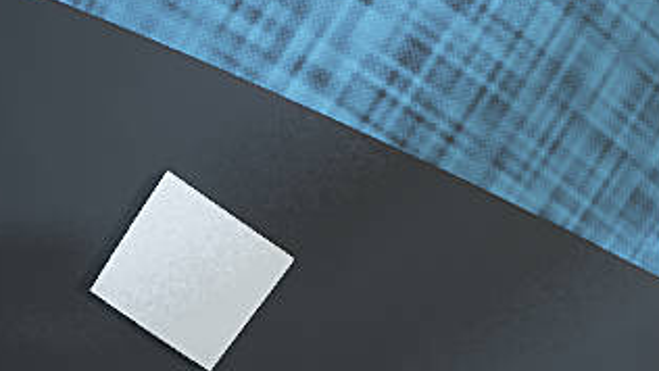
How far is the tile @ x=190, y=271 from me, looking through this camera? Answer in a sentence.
I'd estimate 8.1 inches.
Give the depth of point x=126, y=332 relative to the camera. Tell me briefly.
Approximately 8.4 inches.
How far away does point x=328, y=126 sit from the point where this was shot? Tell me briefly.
Depth: 8.0 inches.
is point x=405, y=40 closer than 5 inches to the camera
No.
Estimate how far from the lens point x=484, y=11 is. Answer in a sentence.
It's 7.8 inches away.
